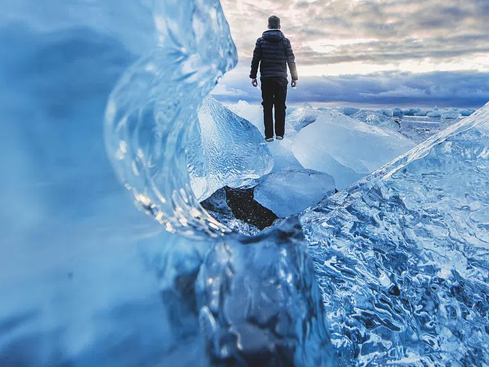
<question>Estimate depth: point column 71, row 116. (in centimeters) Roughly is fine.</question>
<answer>168</answer>
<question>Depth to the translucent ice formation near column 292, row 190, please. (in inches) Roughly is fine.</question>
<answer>162</answer>
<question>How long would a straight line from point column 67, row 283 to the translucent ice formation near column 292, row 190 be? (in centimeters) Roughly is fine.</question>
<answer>261</answer>
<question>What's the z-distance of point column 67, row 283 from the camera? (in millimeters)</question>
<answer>1619</answer>
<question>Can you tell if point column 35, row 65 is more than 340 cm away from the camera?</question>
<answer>No.</answer>
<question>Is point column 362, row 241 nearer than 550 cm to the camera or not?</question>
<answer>Yes.</answer>
